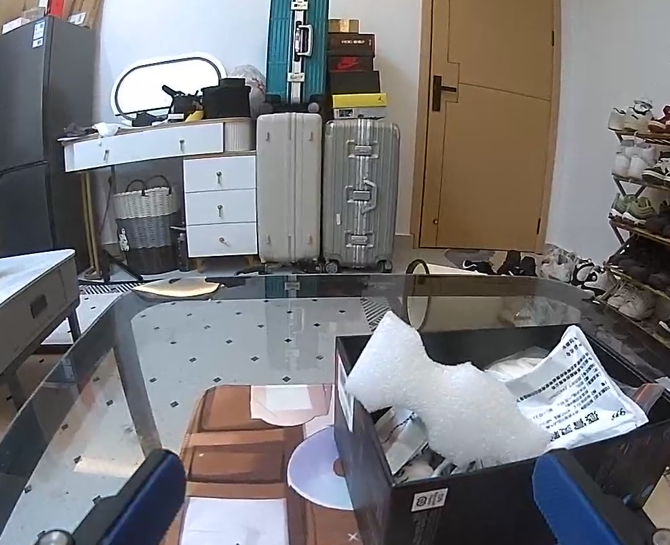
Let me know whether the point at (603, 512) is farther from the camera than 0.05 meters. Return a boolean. true
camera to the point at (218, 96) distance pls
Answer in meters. approximately 1.79 meters
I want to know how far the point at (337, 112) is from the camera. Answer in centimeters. approximately 189 centimeters
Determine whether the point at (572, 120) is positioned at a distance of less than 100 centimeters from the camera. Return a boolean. false
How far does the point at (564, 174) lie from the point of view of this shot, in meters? approximately 2.31 meters
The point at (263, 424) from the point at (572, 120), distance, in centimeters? approximately 266 centimeters
